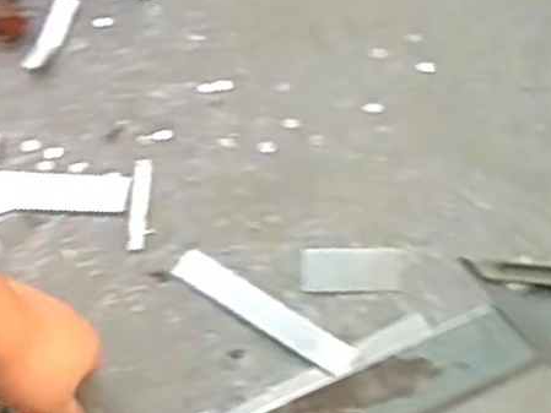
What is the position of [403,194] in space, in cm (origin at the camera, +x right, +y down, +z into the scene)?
(20.7, -2.0, 146.4)

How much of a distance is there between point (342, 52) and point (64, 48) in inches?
18.75

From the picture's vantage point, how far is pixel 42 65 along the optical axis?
1.604 metres

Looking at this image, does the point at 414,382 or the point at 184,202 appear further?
the point at 184,202

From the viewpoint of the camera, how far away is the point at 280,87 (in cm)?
155.9

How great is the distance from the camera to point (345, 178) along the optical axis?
148.9 centimetres

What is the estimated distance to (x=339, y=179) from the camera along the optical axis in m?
1.491

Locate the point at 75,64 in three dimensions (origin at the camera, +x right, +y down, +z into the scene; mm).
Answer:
(-339, -242, 1601)

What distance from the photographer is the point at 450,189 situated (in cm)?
145.0

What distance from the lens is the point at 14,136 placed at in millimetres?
1555

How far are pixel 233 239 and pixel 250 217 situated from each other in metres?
0.046

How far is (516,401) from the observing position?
128.5cm

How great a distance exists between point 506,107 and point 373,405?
2.272 feet

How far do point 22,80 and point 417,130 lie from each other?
677mm

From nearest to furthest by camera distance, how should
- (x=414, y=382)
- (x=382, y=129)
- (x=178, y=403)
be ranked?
(x=414, y=382) → (x=178, y=403) → (x=382, y=129)

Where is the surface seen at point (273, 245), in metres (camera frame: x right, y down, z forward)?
(-0.003, 0.063, 1.463)

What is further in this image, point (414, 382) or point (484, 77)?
point (484, 77)

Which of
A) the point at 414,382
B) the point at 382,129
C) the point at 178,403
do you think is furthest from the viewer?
the point at 382,129

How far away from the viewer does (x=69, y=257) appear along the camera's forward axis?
4.858ft

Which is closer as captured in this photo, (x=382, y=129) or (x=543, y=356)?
(x=543, y=356)

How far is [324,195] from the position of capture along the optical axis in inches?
58.50

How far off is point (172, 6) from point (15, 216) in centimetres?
45.6

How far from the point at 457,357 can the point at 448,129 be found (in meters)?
0.584
